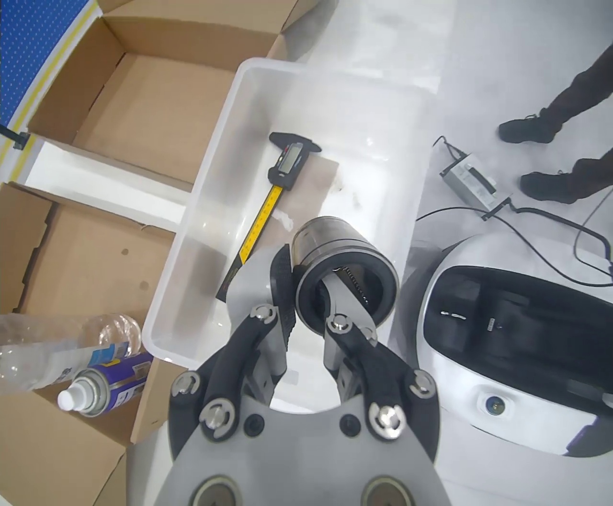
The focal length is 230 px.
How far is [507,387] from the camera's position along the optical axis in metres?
0.56

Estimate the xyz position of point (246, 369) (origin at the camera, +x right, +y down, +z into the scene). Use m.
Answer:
(-0.019, 0.037, 0.078)

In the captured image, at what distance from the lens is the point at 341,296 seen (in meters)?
0.11

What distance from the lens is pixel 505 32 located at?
1.08 m

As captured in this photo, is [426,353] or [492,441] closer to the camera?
[426,353]

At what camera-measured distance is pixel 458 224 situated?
0.96 m

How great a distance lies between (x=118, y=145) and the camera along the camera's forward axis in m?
0.34

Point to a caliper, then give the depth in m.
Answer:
(282, 177), 0.287 m

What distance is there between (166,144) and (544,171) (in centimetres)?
144.3

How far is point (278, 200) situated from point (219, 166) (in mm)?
88

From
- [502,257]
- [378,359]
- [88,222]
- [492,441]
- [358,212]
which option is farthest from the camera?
[492,441]

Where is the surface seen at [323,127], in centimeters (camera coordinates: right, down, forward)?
(2.7, -16.8, 28.1)

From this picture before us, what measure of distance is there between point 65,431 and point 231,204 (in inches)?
12.22

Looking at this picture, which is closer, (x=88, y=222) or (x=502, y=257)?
(x=88, y=222)

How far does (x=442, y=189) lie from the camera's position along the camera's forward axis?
3.267 feet

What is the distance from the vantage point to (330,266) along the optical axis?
116 mm

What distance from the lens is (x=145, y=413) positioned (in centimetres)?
21.6

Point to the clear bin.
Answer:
[248,86]

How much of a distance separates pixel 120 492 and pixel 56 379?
0.444 feet
